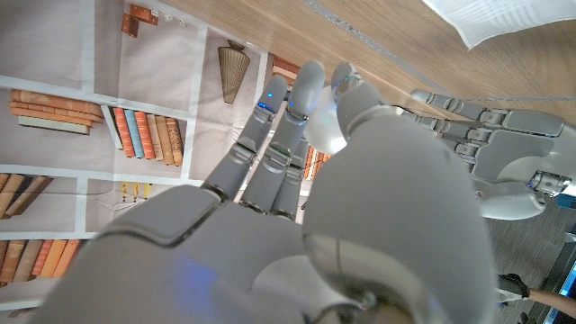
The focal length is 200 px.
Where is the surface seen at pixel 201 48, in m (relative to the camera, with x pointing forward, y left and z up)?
(0.465, 0.210, 0.260)

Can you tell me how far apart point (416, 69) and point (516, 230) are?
1.77 meters

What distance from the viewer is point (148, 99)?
45.1 centimetres

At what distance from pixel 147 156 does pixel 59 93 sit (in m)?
0.18

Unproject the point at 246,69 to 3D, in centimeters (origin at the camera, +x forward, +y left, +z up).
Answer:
(51.5, 11.7, 23.6)

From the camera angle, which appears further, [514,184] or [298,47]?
[298,47]

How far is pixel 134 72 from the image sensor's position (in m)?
0.43

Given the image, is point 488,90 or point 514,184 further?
point 488,90

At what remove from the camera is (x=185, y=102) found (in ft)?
1.57

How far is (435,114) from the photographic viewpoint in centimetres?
67.8

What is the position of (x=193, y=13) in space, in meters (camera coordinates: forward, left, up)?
(0.422, 0.206, 0.304)

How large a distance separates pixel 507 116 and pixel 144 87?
2.082 feet

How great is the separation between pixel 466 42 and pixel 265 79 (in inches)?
16.30

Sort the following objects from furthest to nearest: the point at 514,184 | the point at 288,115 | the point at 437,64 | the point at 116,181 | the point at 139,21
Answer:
the point at 116,181
the point at 139,21
the point at 437,64
the point at 514,184
the point at 288,115

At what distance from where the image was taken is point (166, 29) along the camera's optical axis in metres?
0.43

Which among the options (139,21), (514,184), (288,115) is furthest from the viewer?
(139,21)

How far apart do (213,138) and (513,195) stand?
55.5 centimetres

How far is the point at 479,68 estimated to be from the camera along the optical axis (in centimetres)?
33.4

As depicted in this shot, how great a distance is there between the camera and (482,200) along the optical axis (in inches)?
9.75

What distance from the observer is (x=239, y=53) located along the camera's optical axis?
0.50m

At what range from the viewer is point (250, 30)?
43.1 centimetres

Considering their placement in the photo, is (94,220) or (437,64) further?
(94,220)

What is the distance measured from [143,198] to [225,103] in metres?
0.30
